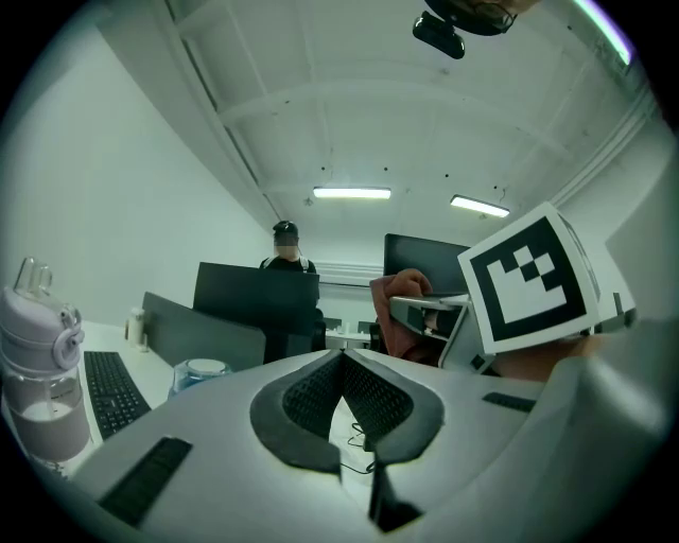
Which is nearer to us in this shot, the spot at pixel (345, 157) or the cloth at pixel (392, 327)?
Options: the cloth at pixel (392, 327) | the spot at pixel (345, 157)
the cloth at pixel (392, 327)

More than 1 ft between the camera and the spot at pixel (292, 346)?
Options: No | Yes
Yes

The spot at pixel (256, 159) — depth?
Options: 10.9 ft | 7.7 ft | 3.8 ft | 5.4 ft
7.7 ft

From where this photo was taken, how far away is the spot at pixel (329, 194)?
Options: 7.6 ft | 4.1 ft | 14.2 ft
7.6 ft

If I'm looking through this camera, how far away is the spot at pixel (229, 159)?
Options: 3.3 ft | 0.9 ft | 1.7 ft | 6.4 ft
6.4 ft

